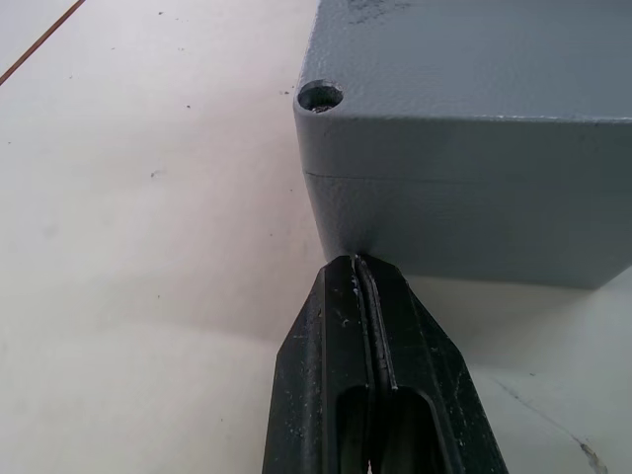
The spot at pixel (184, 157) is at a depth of 0.139 metres.
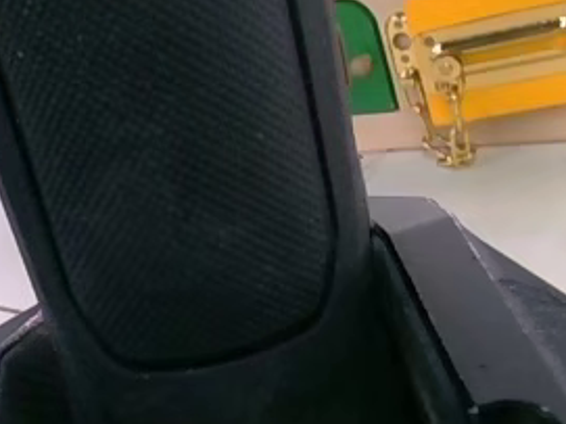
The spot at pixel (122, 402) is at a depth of 0.072 metres.
